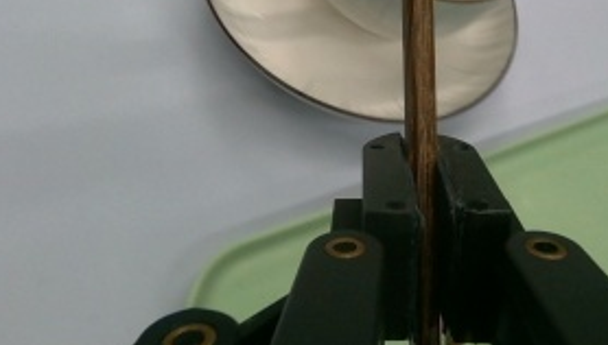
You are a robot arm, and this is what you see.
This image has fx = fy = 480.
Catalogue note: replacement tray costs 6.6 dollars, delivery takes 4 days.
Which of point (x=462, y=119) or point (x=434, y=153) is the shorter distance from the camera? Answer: Point (x=434, y=153)
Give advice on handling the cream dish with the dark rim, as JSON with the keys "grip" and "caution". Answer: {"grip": "Hold it gently by the rim and keep it level.", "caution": "Avoid knocking or dropping it, as it may chip, and watch for anything resting on it."}
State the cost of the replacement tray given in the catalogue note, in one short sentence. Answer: The replacement tray costs 6.6 dollars.
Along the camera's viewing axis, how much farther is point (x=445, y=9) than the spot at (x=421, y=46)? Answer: Approximately 115 millimetres
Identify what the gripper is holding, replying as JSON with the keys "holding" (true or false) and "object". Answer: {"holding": true, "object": "long thin brown wooden stick or handle"}
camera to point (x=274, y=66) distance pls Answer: Approximately 244 millimetres
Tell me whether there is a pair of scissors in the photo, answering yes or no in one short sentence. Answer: No, there is no pair of scissors in the photo.
